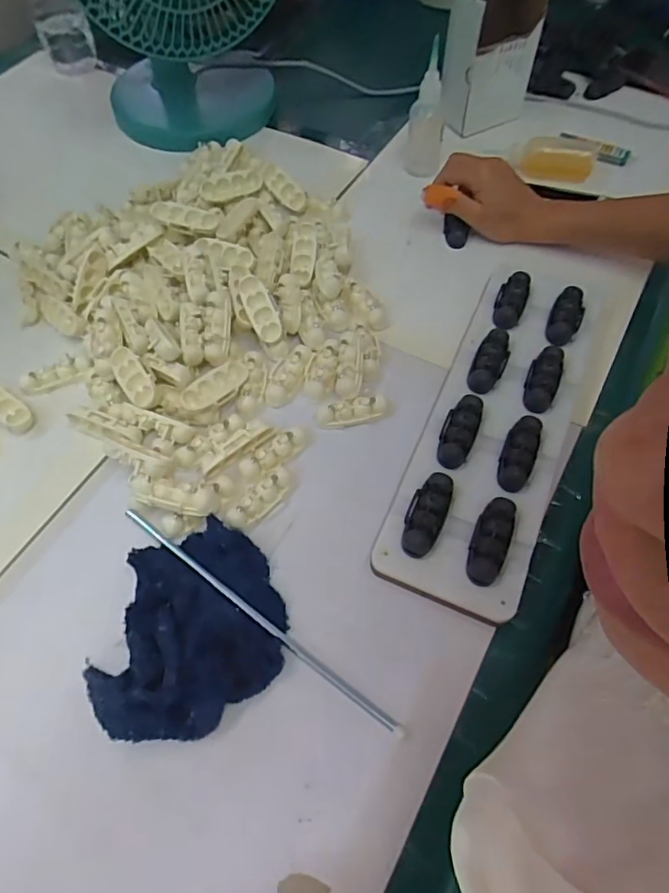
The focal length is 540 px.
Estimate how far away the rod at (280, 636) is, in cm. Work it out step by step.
Edges: (126, 511), (401, 734)
Real span ≈ 23.8 cm
Span in the image = sqrt((401 - 126)^2 + (734 - 511)^2) = 354 px
Distance = focal length * real span / span in the image = 540 * 23.8 / 354 = 36.3 cm
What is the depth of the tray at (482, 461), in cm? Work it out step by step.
Edges: (573, 267), (440, 599)
Real span ≈ 28.7 cm
Span in the image = sqrt((573 - 440)^2 + (599 - 267)^2) = 358 px
Distance = focal length * real span / span in the image = 540 * 28.7 / 358 = 43.3 cm
